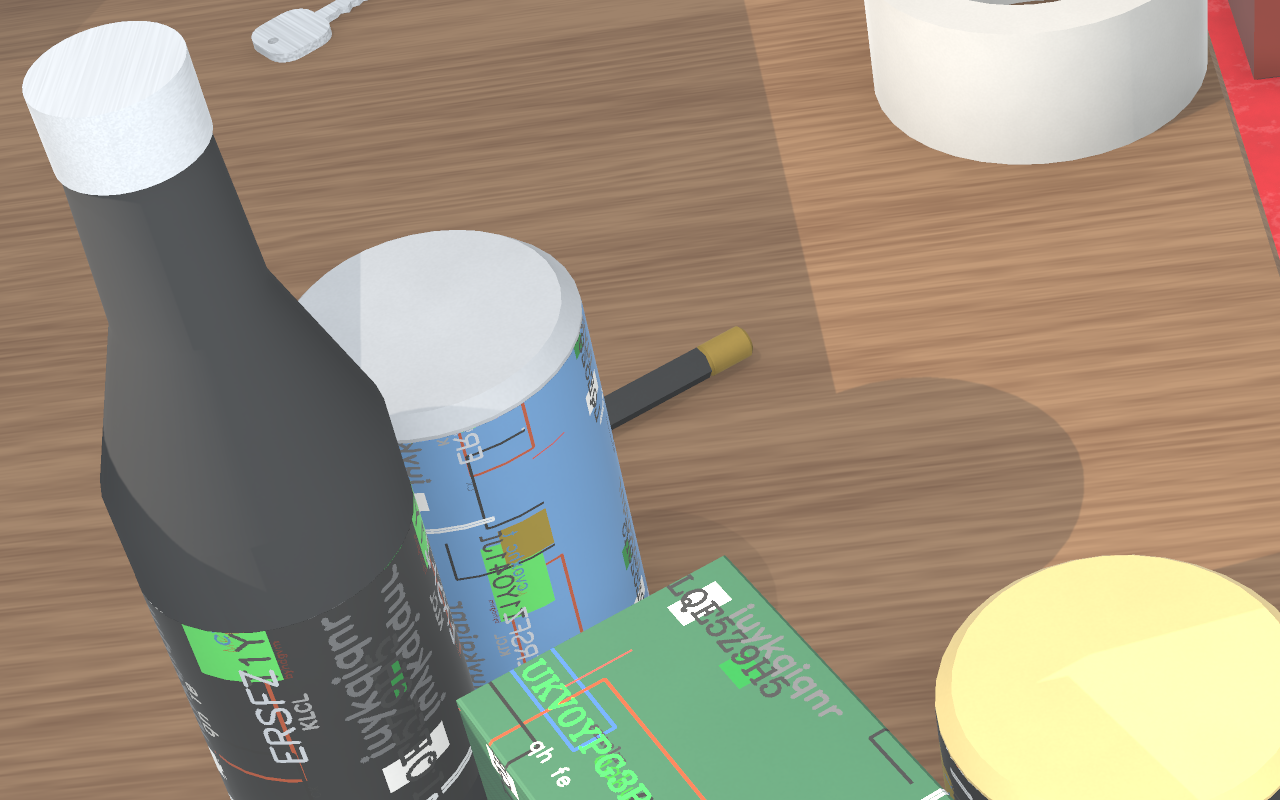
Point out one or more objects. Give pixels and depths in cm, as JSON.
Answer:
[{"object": "key", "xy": [298, 31], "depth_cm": 86.7}]

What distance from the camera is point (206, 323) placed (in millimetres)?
451

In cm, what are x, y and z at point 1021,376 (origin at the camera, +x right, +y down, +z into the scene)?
(10.7, -0.7, 67.4)

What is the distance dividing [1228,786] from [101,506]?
0.338 metres

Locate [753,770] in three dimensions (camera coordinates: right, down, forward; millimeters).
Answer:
(22, 70, 459)

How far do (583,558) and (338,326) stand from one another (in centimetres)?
8.0

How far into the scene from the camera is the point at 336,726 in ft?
1.655

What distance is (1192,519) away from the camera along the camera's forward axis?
0.623 m

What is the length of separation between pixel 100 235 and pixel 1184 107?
418mm

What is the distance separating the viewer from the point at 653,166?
77.7cm

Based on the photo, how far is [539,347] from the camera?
1.784ft

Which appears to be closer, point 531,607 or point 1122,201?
point 531,607

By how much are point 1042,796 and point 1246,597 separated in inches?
2.90

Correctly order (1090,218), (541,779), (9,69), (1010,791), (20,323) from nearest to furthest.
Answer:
(541,779)
(1010,791)
(1090,218)
(20,323)
(9,69)

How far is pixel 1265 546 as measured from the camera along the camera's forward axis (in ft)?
2.009

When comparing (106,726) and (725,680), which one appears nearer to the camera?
(725,680)

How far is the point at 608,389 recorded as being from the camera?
0.699 metres

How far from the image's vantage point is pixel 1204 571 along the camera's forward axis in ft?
1.845
